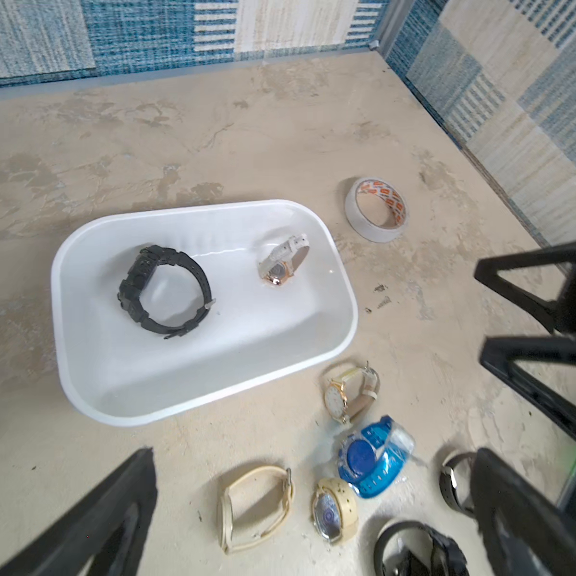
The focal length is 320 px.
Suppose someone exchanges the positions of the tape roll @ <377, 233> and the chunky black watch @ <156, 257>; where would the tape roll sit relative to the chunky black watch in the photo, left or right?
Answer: Left
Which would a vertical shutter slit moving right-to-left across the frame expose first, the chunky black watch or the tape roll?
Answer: The tape roll
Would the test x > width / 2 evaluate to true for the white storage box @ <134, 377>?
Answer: No
